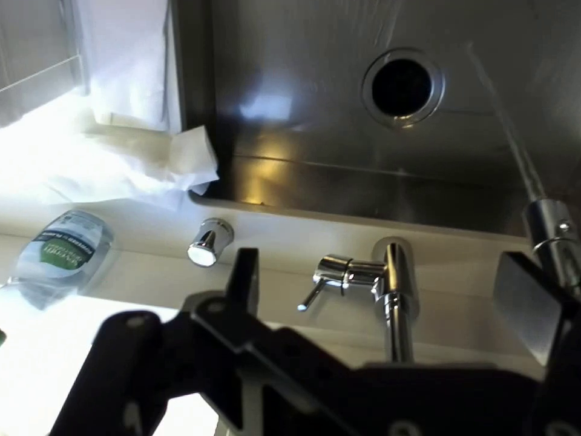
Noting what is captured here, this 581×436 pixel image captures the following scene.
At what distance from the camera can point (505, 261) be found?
154mm

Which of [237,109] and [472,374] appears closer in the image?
[472,374]

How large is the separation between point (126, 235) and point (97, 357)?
587 mm

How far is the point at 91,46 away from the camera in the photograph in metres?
0.499

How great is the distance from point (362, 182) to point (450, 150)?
0.482ft

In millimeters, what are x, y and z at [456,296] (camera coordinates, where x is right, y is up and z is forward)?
(238, -112, 634)

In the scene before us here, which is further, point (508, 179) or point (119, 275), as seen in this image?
point (508, 179)

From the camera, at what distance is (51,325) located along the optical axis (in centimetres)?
62.7

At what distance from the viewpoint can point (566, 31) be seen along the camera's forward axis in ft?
1.939

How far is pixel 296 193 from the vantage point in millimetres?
662

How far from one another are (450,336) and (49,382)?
24.59 inches

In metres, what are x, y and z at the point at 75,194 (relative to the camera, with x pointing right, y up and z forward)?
(-0.269, 0.029, 0.559)

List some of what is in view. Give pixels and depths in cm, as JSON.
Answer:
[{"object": "soap bottle", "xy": [61, 251], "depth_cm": 56.6}, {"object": "chrome knob", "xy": [215, 237], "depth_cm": 59.5}, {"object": "drain", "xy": [400, 88], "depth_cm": 66.1}]

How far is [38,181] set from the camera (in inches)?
21.87

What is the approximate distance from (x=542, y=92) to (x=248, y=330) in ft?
2.238

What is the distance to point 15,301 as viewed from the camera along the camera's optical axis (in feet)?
1.689

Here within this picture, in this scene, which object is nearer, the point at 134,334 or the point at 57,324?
the point at 134,334

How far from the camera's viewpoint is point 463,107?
664 mm
